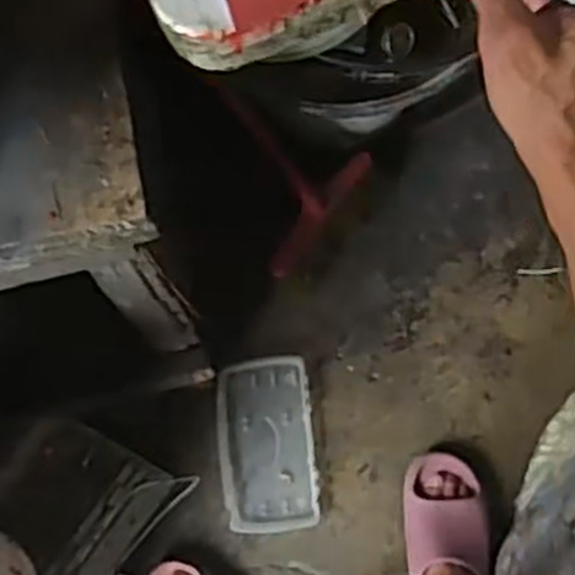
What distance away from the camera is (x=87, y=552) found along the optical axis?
140.0 centimetres

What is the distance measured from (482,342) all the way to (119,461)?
58.2cm

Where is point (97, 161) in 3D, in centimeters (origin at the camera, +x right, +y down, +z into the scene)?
(-16.0, -10.8, 77.0)

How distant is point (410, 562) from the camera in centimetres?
134.7

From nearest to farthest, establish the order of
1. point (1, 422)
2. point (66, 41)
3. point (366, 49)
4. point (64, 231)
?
point (64, 231)
point (66, 41)
point (366, 49)
point (1, 422)

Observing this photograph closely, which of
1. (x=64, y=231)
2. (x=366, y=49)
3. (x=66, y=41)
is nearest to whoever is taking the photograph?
(x=64, y=231)

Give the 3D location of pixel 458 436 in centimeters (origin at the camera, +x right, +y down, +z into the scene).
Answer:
(26.7, 22.7, 141.7)

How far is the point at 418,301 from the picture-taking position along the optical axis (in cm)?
143.2

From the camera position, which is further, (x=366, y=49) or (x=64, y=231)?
(x=366, y=49)

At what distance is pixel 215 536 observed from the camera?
1406 millimetres

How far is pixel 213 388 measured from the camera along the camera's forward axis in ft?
4.644

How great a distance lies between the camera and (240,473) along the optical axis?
4.640ft

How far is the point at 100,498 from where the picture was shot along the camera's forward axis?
4.636 feet

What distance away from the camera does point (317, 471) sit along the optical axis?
1.406m

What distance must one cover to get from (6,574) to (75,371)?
30.3 cm

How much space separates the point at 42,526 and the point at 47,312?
0.310 metres

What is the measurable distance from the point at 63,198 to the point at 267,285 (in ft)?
2.191

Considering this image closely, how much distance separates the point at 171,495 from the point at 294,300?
344 mm

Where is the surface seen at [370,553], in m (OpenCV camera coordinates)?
(0.125, 0.389, 1.385)

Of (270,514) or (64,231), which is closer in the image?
(64,231)

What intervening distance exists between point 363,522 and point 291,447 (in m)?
0.153

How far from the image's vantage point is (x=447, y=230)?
145.5 cm

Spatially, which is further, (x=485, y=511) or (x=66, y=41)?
(x=485, y=511)
